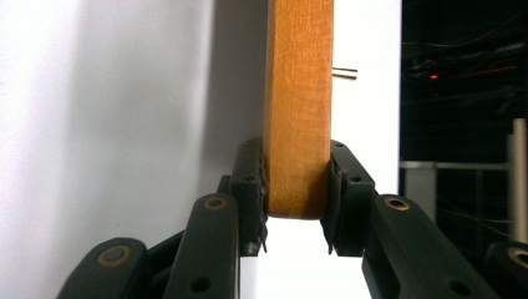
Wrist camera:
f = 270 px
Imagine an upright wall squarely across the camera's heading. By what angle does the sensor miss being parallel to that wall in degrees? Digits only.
44
